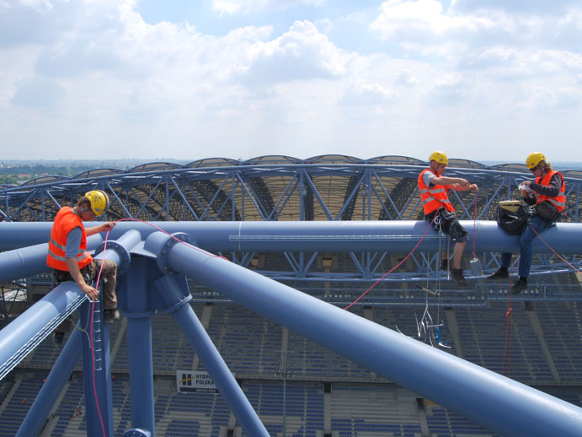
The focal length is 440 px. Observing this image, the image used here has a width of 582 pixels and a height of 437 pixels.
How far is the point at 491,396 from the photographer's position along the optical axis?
1.77 meters

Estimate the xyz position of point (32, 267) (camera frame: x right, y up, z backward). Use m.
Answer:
(-2.44, -0.46, -4.04)

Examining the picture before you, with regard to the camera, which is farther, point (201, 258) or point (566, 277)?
point (566, 277)

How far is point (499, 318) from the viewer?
29079 millimetres

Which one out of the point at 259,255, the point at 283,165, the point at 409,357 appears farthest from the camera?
the point at 259,255

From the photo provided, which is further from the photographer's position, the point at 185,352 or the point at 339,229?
the point at 185,352

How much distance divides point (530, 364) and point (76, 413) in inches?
1036

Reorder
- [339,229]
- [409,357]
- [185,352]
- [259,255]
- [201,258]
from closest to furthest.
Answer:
[409,357] < [201,258] < [339,229] < [185,352] < [259,255]

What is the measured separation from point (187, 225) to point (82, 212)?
1.09m

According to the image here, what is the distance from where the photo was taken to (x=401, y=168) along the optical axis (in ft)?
73.2

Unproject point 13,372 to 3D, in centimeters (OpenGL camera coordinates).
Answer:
(-1678, -928, -2588)

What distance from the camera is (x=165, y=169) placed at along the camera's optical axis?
24521 mm

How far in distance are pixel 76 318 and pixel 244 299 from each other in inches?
1151

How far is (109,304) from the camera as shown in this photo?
402 centimetres

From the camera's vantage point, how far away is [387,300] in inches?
1179

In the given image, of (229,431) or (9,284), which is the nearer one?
(229,431)

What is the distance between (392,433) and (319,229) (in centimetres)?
2174

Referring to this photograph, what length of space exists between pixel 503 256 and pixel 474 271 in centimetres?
89

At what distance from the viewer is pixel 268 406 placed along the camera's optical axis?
24.5 metres

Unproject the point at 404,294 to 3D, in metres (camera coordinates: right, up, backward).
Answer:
(7.74, -5.20, -29.88)

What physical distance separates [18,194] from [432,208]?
24.2 meters

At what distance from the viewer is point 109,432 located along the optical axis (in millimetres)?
4204

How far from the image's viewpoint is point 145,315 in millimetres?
4340
